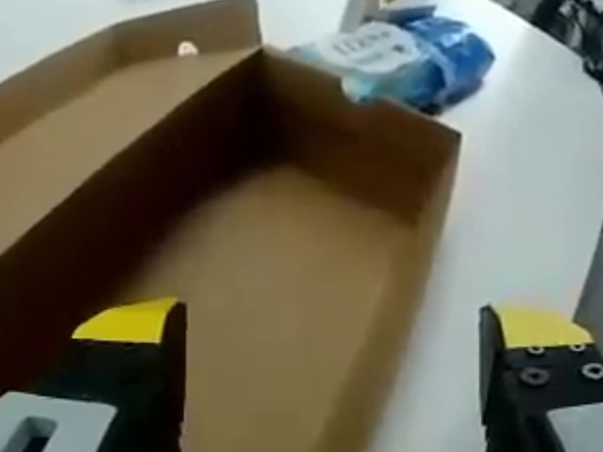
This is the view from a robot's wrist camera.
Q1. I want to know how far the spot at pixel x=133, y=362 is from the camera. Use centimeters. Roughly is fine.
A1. 9

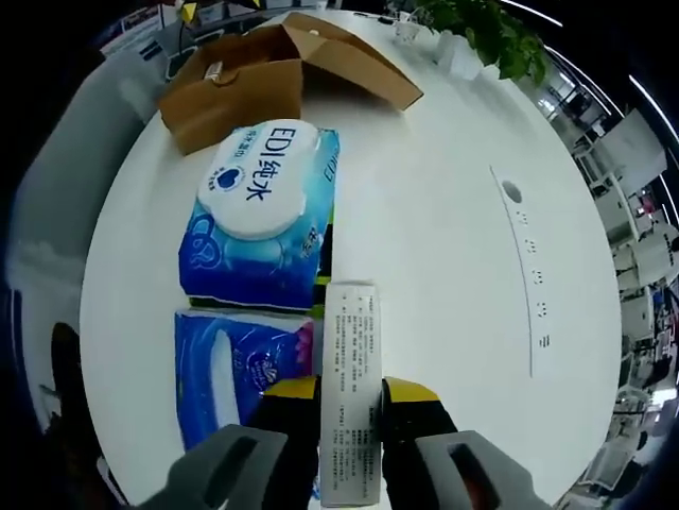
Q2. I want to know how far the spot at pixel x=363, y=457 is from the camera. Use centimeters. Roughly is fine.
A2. 7

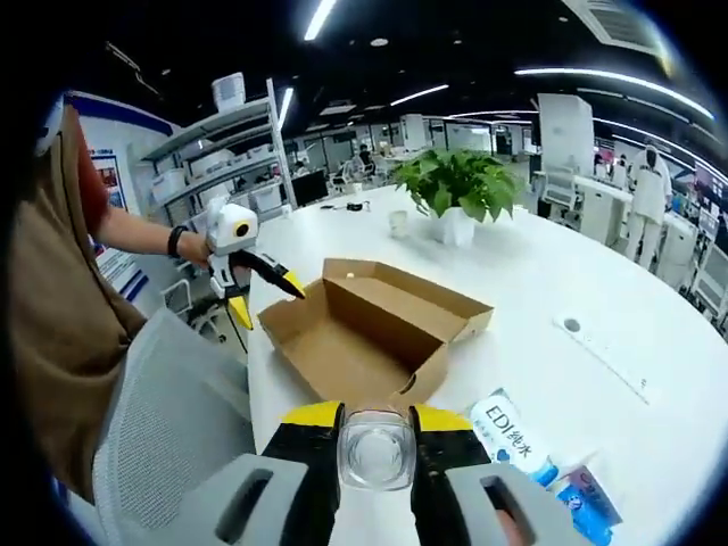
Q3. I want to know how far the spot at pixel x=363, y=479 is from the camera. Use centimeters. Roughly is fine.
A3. 7

